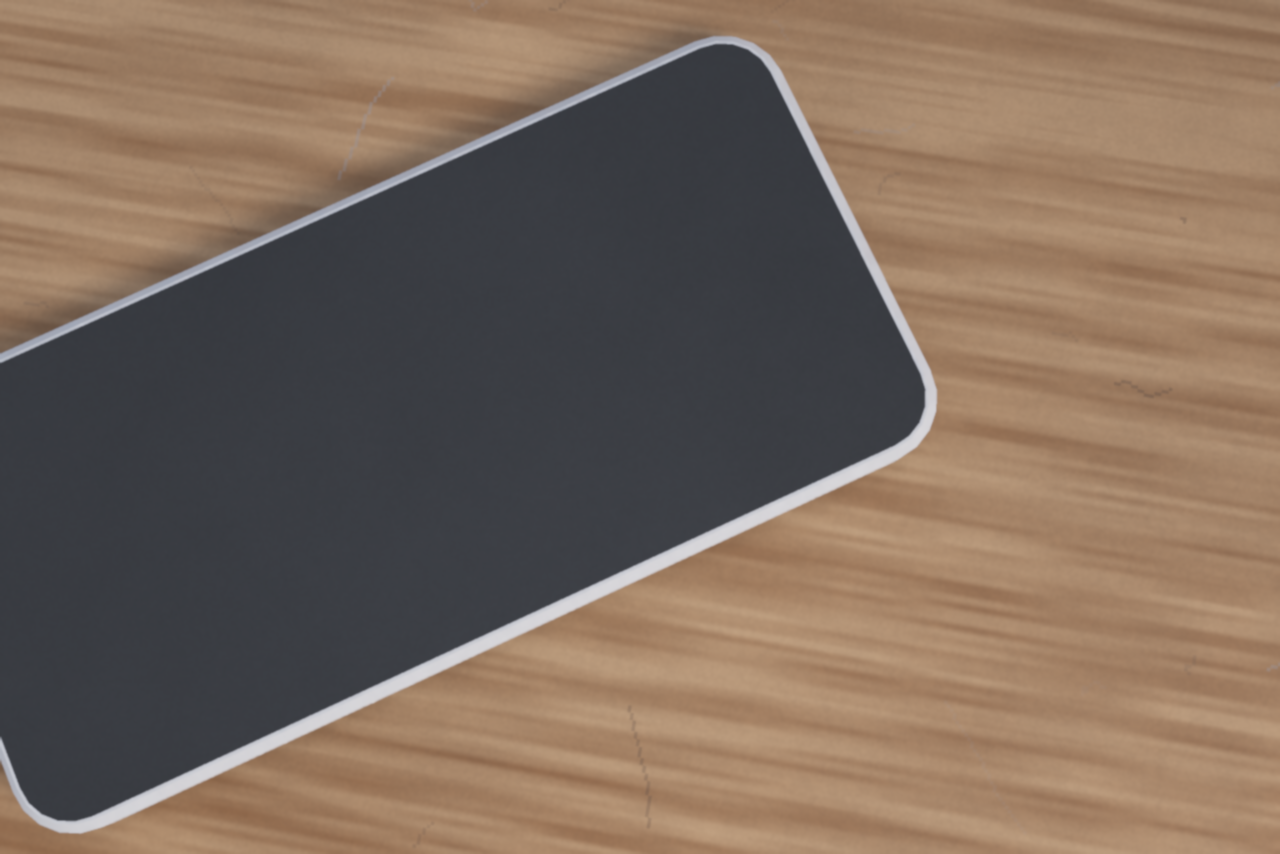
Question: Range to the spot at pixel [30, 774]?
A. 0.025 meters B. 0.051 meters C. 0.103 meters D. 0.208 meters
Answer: D

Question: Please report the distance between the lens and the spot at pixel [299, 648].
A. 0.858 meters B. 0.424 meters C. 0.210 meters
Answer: C

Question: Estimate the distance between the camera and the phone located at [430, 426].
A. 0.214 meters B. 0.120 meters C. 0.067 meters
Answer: A

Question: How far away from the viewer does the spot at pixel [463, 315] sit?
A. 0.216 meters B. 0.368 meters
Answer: A

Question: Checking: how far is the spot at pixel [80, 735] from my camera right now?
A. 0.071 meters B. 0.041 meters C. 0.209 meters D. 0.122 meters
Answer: C

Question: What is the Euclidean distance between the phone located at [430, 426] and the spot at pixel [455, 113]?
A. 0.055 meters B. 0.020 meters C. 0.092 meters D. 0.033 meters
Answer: A

